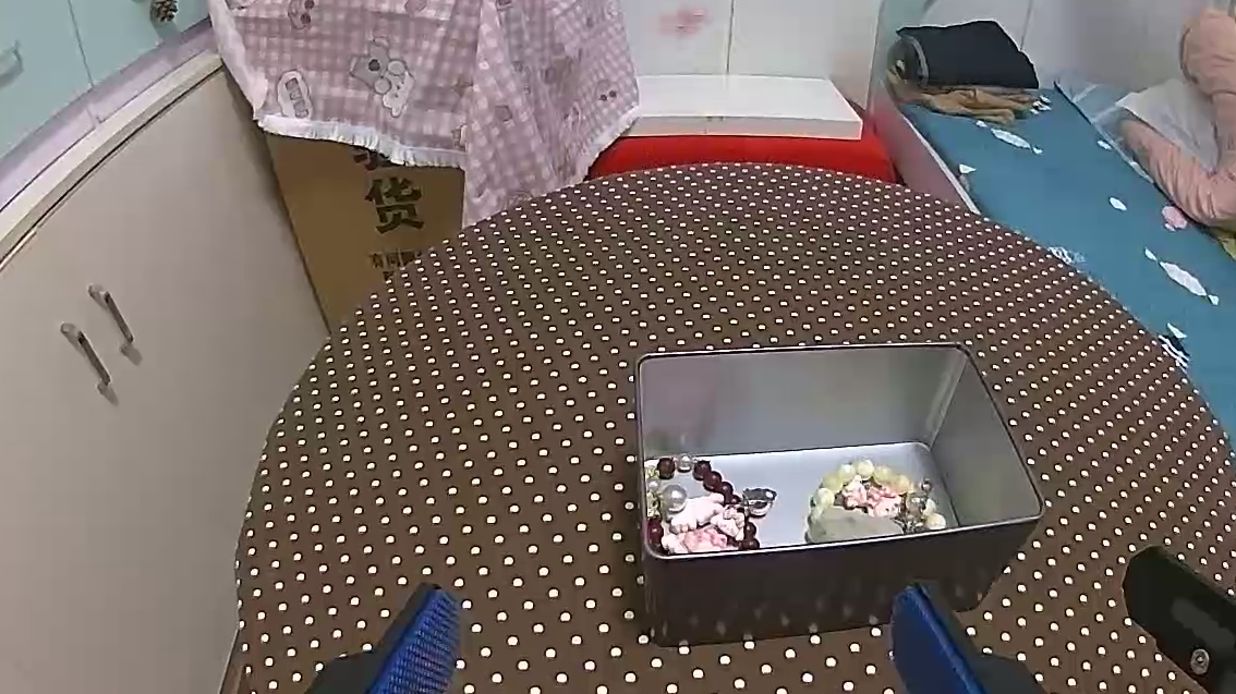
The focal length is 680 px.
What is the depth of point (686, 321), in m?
0.388
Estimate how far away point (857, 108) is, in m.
1.617
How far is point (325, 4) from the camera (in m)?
0.741
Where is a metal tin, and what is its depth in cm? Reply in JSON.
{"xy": [776, 419], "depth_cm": 30.2}
